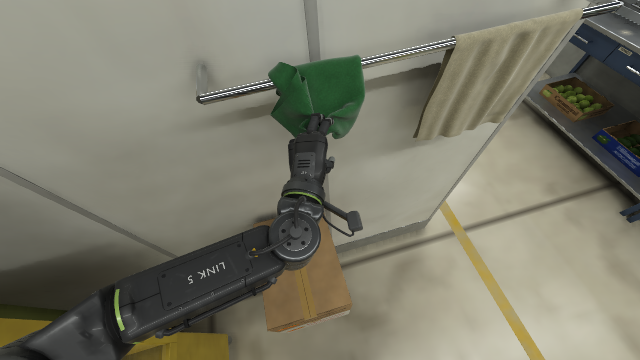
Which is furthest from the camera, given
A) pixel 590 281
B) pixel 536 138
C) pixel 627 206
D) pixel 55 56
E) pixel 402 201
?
pixel 536 138

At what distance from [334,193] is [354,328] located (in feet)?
3.349

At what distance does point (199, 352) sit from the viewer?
1162 millimetres

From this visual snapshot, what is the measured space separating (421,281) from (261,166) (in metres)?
1.449

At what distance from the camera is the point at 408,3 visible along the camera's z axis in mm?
497

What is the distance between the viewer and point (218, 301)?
0.920 ft

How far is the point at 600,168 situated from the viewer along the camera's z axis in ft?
6.752

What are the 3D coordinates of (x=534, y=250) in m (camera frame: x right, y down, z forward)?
(1.506, 0.495, 1.744)

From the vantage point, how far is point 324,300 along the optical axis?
2.858ft

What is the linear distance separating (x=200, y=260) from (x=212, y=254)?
0.014m

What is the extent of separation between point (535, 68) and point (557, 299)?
1.740 m

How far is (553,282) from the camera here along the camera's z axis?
1.630 meters

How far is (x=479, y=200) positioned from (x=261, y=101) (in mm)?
2003

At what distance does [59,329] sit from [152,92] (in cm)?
43.1

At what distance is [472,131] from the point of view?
95.3cm

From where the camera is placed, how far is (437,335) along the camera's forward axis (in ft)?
4.972

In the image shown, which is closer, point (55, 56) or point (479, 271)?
point (55, 56)

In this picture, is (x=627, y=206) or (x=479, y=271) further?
(x=627, y=206)

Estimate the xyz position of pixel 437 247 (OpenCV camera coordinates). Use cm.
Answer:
(85.0, 48.9, 179.8)

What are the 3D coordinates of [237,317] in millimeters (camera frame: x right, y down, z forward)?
(-544, 906, 1638)

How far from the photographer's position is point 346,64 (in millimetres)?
442

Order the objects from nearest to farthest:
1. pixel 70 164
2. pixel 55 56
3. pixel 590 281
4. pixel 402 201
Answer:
pixel 55 56, pixel 70 164, pixel 402 201, pixel 590 281

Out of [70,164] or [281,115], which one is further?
[70,164]
